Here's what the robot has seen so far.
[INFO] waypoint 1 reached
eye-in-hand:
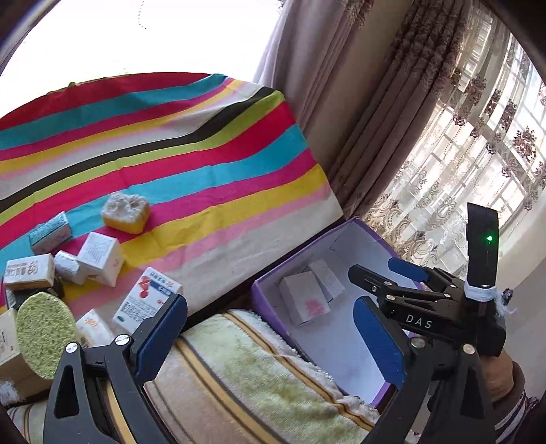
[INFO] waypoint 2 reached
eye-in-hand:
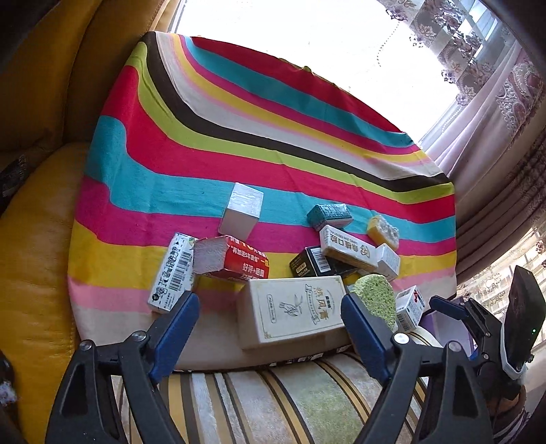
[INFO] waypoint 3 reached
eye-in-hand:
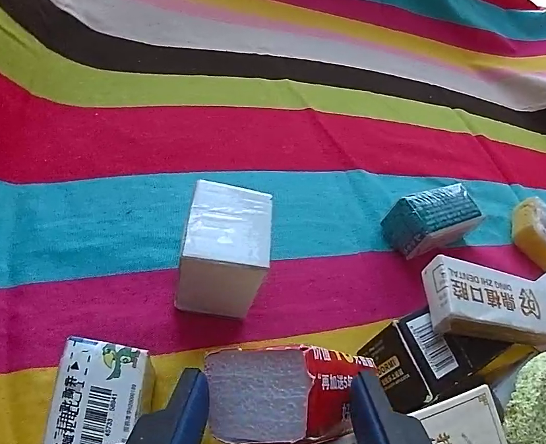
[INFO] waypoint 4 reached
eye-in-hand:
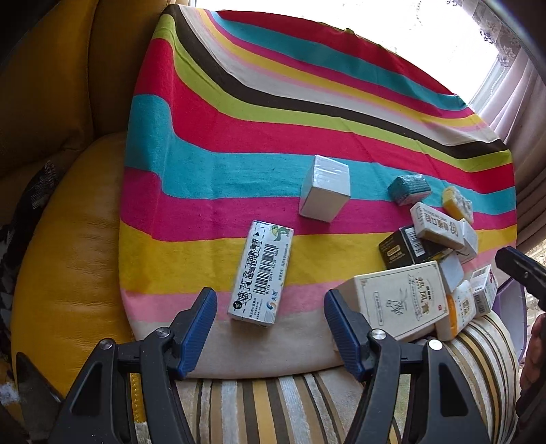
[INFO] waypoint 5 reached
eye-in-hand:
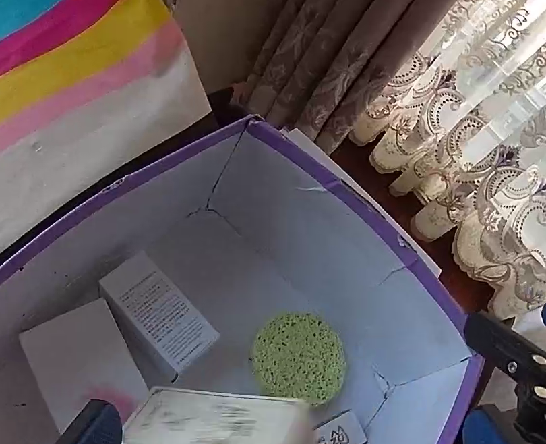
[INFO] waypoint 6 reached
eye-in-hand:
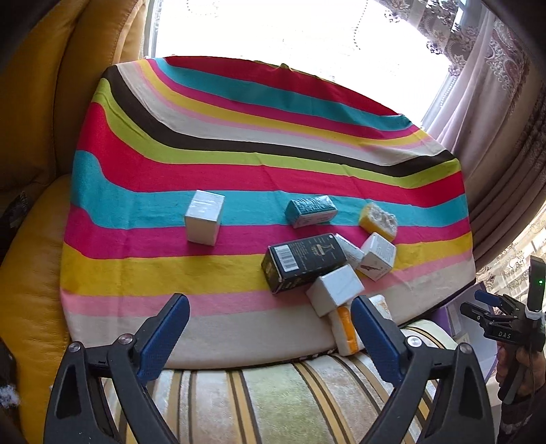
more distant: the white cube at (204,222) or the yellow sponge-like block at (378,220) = yellow sponge-like block
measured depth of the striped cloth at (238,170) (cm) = 32.6
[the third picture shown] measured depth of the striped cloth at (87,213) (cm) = 19.6
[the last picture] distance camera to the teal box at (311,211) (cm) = 26.4
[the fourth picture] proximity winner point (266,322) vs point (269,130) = point (266,322)
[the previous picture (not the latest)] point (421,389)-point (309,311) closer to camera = point (421,389)
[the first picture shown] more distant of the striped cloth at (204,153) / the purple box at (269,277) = striped cloth
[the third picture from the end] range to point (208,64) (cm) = 20.1
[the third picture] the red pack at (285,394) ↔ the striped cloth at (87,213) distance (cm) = 14.4
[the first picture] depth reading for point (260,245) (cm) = 29.8
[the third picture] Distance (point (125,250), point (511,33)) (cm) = 69.1
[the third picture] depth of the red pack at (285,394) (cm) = 10.8
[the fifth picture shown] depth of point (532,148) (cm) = 76.5
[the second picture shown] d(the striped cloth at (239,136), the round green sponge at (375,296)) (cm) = 33.6
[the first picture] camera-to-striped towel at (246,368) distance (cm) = 14.2
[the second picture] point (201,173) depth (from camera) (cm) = 26.5
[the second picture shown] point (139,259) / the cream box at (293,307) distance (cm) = 14.8
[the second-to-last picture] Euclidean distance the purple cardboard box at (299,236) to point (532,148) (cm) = 71.6
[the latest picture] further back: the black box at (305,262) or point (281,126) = point (281,126)
